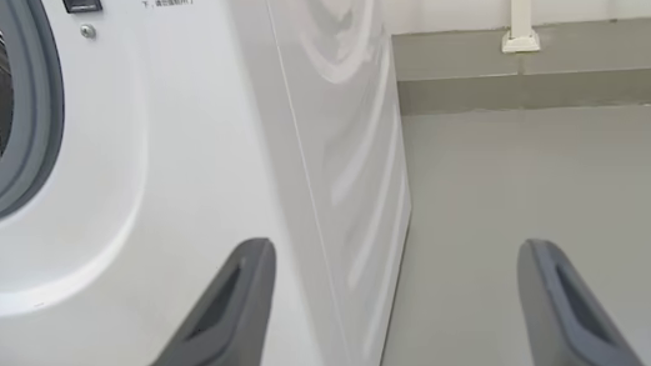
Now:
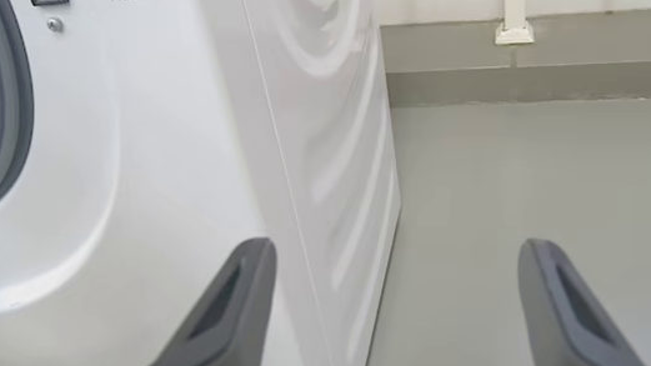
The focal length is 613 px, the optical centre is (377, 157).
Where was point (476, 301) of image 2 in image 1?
[488, 304]
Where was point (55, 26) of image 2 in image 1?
[88, 33]
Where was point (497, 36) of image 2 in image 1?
[504, 45]
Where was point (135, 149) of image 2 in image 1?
[164, 151]
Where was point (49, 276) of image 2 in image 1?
[75, 277]
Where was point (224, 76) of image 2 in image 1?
[251, 80]
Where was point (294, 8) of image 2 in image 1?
[314, 15]
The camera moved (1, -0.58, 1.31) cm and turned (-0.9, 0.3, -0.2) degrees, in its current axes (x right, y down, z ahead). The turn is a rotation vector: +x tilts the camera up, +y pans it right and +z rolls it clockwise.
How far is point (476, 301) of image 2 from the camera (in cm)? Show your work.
In image 1: (488, 304)
Lens distortion: small
Without the rotation = (488, 304) rotated by (0.9, -0.3, 0.2) degrees = (484, 294)
Parallax in x = 484 - 476 = 8 px, too small to triangulate
Depth ≈ 70.9 cm
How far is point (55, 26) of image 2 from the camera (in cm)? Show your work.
In image 1: (88, 33)
Lens distortion: small
Without the rotation = (88, 33) rotated by (0.9, -0.3, 0.2) degrees = (84, 22)
Parallax in x = 84 - 55 = 29 px
Pixels from centre = 84 - 377 = -293 px
Depth = (focal length * move right - pixels from centre * move ahead) / parallax = (613 * 1 - (-293) * 1.31) / 29 = (613 - (-383.83)) / 29 = 996.83 / 29 = 34.4 cm
